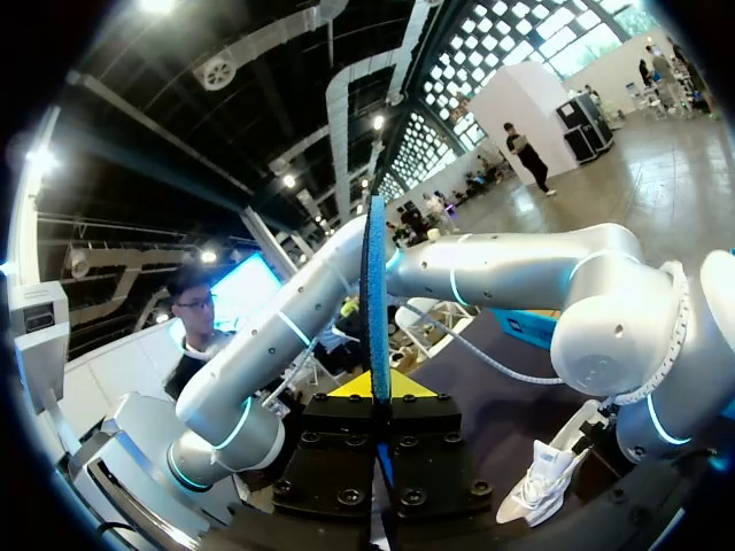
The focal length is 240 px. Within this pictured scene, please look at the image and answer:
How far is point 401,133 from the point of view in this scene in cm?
700.8

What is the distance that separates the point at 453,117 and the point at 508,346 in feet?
24.447

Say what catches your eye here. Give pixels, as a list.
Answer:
- insole [377, 288]

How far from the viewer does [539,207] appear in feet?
11.611

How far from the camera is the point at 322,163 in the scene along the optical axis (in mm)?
7120

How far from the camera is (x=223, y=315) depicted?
1.533 metres

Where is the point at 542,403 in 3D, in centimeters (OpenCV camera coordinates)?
(38.3, 29.3, 43.7)

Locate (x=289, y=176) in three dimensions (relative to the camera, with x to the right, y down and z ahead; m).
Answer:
(-2.804, -3.176, 6.356)

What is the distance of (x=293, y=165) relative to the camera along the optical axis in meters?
6.341

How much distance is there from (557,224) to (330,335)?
3.562 m

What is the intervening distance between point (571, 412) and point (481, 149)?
302.77 inches

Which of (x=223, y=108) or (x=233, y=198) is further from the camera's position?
(x=233, y=198)

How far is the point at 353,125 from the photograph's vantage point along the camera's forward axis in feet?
20.807

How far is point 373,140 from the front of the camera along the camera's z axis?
7.241 meters

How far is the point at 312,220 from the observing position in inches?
309.90

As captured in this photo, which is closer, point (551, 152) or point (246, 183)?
point (551, 152)

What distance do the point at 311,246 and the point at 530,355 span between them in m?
7.797

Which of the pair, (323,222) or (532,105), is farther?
(323,222)
